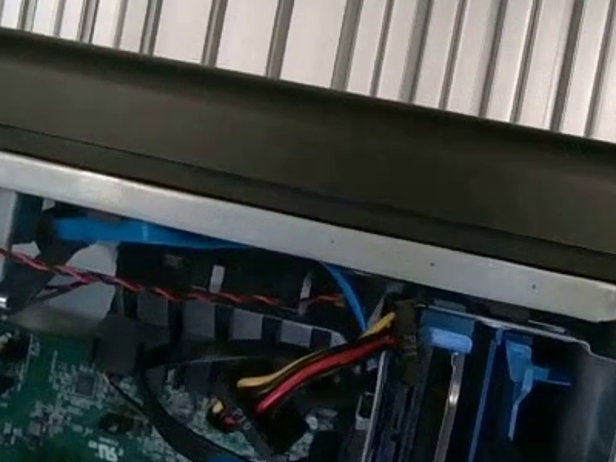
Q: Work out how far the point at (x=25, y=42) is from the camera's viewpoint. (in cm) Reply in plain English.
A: The point at (x=25, y=42) lies at roughly 19.4 centimetres from the camera.
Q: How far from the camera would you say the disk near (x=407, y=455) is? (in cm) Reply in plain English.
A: The depth of the disk near (x=407, y=455) is 18.8 centimetres.
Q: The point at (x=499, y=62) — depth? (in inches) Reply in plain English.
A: The point at (x=499, y=62) lies at roughly 12.9 inches from the camera.
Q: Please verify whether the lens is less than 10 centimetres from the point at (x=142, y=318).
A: no
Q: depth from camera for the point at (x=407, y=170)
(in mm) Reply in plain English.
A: Along the camera's viewing axis, the point at (x=407, y=170) is 165 millimetres out.
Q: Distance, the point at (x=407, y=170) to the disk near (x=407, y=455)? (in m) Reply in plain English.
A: The direct distance between the point at (x=407, y=170) and the disk near (x=407, y=455) works out to 0.089 metres.
